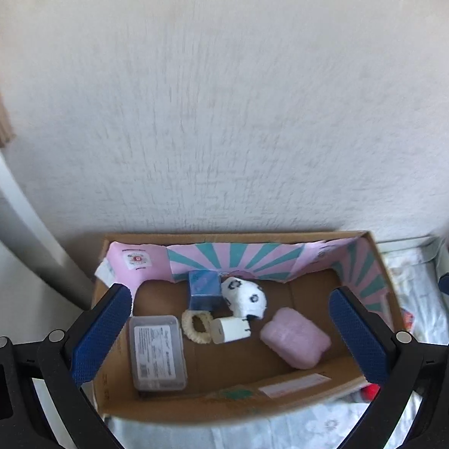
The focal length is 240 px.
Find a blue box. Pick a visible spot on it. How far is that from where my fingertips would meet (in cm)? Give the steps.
Where the fingertips would meet: pixel (230, 285), depth ≈ 13.1 cm
Blue box: pixel (204, 283), depth ≈ 24.7 cm
Ahead = object depth − fingertip depth = 24.7 − 13.1 = 11.6 cm
Right of the fingertips ≈ -2.8 cm
Down from the fingertips ≈ 2.9 cm
Total distance = √(ahead² + right² + down²) = √(11.6² + (-2.8)² + 2.9²) = 12.3 cm
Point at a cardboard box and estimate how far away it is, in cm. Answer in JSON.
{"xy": [238, 380], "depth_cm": 22.9}
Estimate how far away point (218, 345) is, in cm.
24.9
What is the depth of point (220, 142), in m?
0.145
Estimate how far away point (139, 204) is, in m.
0.181
